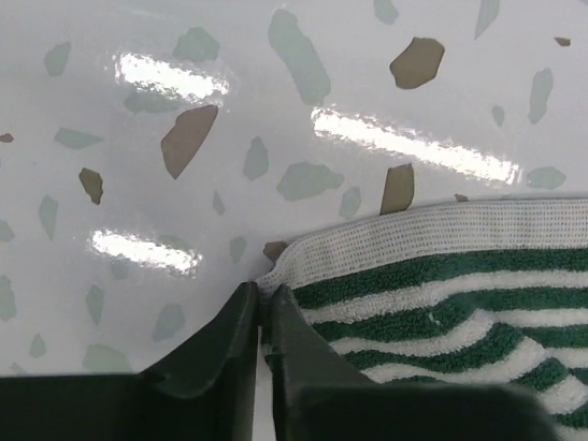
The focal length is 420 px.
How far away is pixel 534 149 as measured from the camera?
14.6 centimetres

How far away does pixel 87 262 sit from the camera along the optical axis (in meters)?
0.146

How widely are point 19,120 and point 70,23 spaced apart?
0.036 meters

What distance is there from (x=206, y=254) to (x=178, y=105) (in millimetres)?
52

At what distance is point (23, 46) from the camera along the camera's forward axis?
13.1 cm

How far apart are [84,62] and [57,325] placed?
93mm

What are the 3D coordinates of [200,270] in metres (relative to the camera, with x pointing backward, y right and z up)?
(-0.149, -0.033, -0.018)

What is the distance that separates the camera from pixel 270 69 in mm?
136

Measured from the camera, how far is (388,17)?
0.135 metres

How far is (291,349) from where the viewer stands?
89 mm

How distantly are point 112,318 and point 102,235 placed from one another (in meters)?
0.031

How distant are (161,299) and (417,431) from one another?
0.133 m

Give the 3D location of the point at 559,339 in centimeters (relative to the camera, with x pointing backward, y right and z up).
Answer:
(-15.7, 10.0, -4.5)

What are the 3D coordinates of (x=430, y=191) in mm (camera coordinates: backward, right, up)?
(-148, 48, 10)

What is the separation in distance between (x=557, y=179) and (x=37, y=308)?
0.631ft

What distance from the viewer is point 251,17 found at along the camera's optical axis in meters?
0.133

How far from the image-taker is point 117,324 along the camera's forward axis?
152 millimetres

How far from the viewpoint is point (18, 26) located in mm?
130
